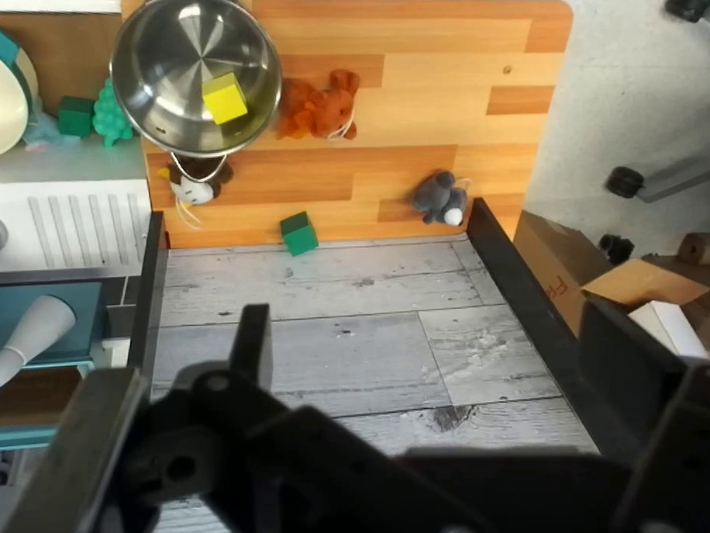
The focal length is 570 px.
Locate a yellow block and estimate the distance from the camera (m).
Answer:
(225, 98), 0.489 m

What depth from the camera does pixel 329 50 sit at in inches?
19.95

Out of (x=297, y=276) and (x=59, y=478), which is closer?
(x=59, y=478)

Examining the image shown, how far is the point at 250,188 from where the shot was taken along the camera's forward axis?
575 millimetres

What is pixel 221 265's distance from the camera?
593mm

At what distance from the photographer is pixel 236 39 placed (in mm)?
481

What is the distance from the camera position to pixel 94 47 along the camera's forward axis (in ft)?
1.79

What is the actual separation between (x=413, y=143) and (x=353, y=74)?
3.83 inches

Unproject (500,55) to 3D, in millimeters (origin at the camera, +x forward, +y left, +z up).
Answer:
(537, -136, 198)

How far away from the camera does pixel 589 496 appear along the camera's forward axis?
0.09 meters

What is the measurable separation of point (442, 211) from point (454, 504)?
54.4 cm

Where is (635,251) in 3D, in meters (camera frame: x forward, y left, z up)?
(1.503, -0.727, 0.039)

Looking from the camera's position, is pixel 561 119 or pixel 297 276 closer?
pixel 297 276

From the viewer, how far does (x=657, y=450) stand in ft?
0.29

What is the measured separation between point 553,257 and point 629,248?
390mm

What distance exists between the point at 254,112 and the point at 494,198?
0.28 m

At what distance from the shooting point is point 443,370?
1.639 feet

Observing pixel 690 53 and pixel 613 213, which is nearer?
pixel 690 53
